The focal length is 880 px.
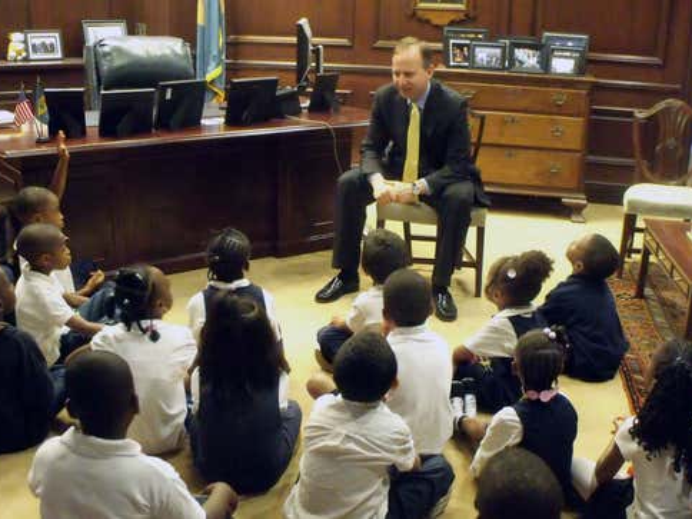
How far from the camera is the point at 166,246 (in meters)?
4.50

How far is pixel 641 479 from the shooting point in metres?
2.22

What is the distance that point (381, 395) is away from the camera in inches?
86.4

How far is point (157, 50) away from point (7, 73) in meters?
1.26

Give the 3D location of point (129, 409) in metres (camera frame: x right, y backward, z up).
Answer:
(-0.47, -1.95, -0.33)

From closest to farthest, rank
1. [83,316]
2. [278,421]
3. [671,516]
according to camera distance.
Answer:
1. [671,516]
2. [278,421]
3. [83,316]

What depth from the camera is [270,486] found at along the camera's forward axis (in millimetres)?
2642

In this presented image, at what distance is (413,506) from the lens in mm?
2394

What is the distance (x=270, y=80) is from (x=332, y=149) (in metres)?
0.49

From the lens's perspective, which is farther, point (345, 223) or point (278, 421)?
point (345, 223)

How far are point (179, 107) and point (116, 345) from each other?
2083 mm

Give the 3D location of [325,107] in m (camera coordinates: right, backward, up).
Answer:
(-0.12, -5.08, 0.87)

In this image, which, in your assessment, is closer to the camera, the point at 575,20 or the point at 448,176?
the point at 448,176

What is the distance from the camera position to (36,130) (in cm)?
427

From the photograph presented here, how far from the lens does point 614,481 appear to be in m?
2.40

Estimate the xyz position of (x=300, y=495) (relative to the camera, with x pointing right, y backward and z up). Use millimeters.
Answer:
(-114, -2246, -598)

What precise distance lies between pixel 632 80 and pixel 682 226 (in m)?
2.26

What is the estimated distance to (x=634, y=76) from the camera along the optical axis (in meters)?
6.09

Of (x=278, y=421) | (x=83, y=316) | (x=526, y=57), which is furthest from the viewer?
(x=526, y=57)

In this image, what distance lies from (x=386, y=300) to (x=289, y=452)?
0.55 meters

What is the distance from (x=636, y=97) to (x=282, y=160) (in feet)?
9.25

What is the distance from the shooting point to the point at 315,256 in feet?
16.1

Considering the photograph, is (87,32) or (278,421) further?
(87,32)
